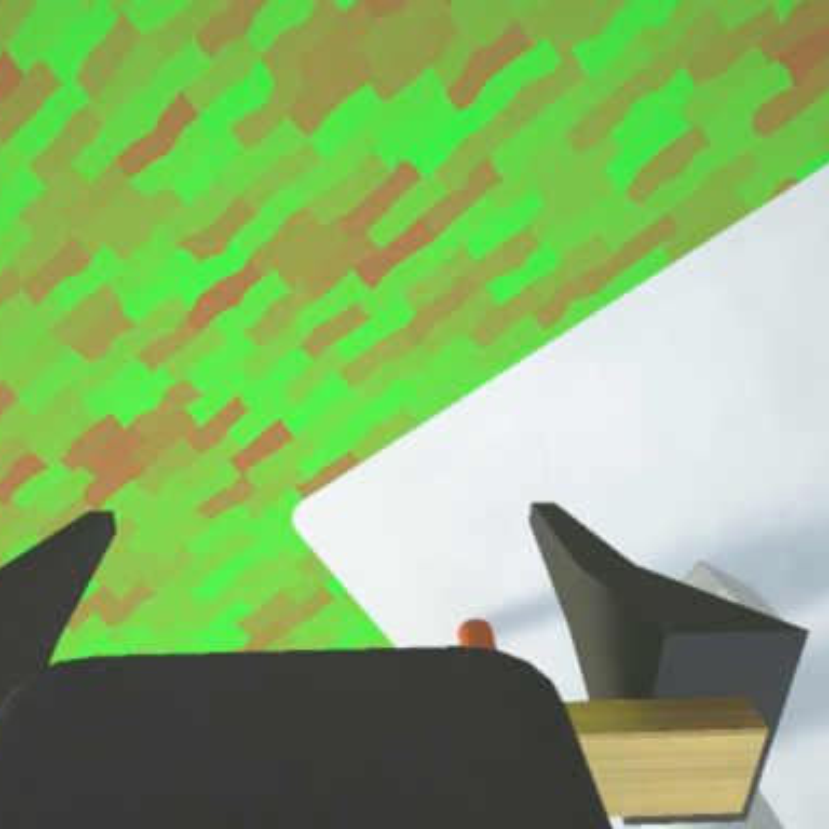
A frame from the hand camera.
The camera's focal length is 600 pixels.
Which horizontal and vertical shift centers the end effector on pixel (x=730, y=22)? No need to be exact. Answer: right: 15 cm, up: 13 cm
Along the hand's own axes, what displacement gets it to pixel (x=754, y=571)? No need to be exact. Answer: right: 21 cm, down: 12 cm, forward: 13 cm
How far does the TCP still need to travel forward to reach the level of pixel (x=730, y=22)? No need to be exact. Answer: 14 cm
